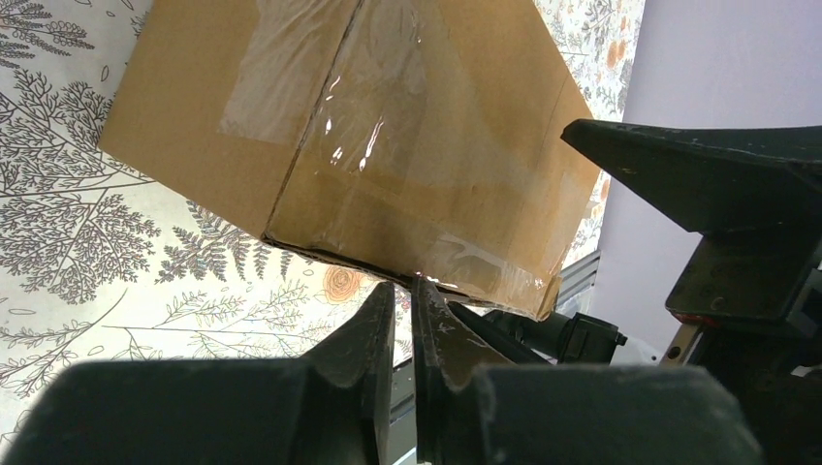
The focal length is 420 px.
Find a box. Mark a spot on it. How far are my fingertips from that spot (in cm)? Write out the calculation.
Where the fingertips would meet: pixel (406, 289), depth ≈ 14.9 cm
Box: pixel (352, 121), depth ≈ 10.8 cm
Forward = object depth − fingertip depth = 10.8 − 14.9 = -4.1 cm
Right of the fingertips ≈ -1.4 cm
Down from the fingertips ≈ -4.9 cm
Straight-line distance = √(forward² + right² + down²) = √((-4.1)² + (-1.4)² + (-4.9)²) = 6.5 cm
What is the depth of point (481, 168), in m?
0.154
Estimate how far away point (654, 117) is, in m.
0.736
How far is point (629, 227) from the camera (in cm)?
79.9
